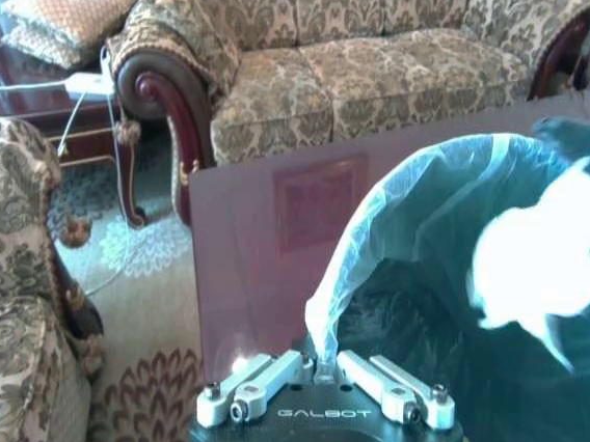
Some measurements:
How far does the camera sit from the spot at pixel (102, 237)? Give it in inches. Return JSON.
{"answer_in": 60.5}
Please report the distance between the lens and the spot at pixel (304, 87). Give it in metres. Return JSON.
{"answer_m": 1.484}
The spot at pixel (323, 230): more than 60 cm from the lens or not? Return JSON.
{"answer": true}
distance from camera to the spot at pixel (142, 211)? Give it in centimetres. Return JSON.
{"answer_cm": 152.6}
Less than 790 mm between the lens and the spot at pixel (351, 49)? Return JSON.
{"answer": false}
